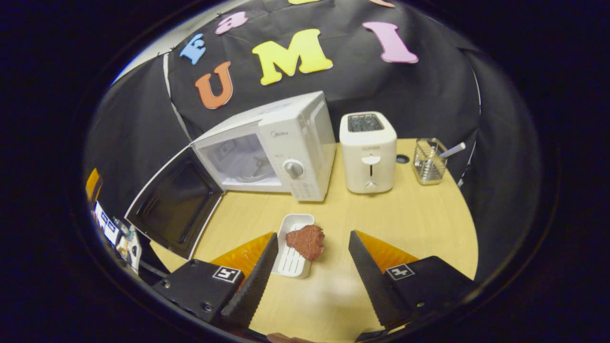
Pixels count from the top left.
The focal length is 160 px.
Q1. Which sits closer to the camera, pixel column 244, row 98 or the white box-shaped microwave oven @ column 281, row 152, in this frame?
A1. The white box-shaped microwave oven @ column 281, row 152.

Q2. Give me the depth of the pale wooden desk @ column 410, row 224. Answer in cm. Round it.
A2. ~27 cm.

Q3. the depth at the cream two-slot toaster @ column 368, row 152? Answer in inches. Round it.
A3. ~12 in.

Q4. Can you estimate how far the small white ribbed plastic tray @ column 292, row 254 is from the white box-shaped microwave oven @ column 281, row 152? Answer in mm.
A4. ~239 mm.

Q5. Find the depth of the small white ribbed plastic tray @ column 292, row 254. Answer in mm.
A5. ~277 mm.

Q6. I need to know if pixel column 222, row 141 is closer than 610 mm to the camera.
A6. Yes.

